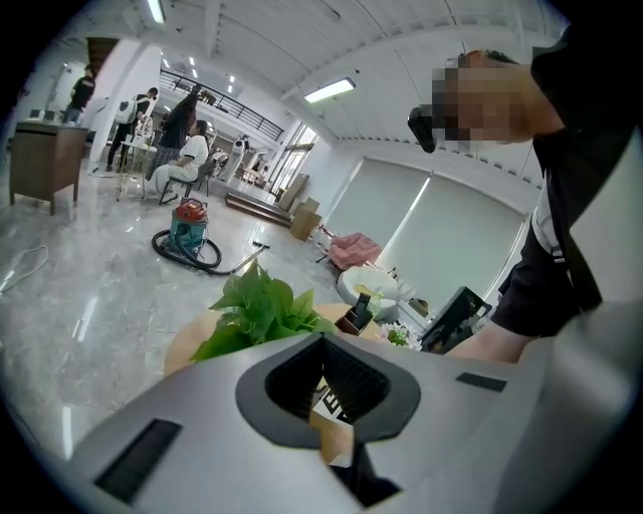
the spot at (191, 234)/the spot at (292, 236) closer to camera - The spot at (191, 234).
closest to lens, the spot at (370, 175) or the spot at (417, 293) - The spot at (417, 293).
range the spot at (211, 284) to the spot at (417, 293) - 2.67 metres.
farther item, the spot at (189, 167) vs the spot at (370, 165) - The spot at (370, 165).
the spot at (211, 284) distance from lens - 1.03 metres.
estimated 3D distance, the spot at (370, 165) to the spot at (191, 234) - 3.69 metres.
